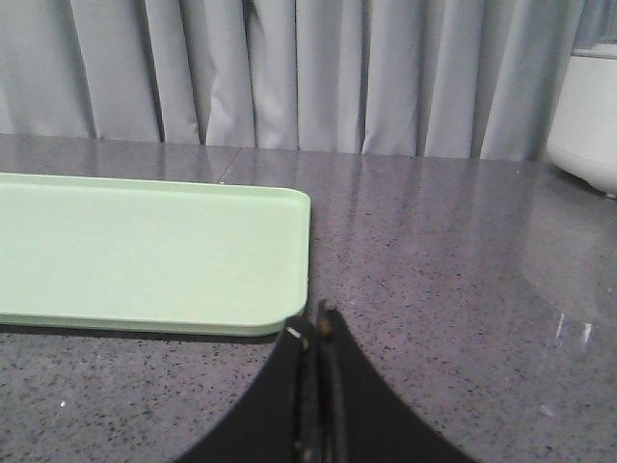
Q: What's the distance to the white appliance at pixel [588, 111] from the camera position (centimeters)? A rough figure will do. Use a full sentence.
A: Relative to the camera, the white appliance at pixel [588, 111] sits at a depth of 56 centimeters.
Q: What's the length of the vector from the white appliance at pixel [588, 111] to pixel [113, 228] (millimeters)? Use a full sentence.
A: In the real scene, the white appliance at pixel [588, 111] and pixel [113, 228] are separated by 540 millimeters, point to point.
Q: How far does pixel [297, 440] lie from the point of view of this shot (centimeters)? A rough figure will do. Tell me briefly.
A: The depth of pixel [297, 440] is 7 centimeters.
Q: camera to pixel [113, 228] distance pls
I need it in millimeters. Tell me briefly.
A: The camera is separated from pixel [113, 228] by 416 millimeters.
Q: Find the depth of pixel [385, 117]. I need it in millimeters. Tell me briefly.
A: The camera is separated from pixel [385, 117] by 714 millimeters.
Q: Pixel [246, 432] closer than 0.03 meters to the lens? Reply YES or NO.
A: NO
